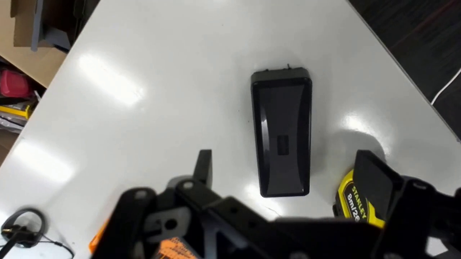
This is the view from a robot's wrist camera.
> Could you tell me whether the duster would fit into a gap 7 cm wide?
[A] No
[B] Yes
B
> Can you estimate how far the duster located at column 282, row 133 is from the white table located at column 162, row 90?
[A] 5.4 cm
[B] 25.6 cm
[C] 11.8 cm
C
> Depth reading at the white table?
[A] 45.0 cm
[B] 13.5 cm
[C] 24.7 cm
C
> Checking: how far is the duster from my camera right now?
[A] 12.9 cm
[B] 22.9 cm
B
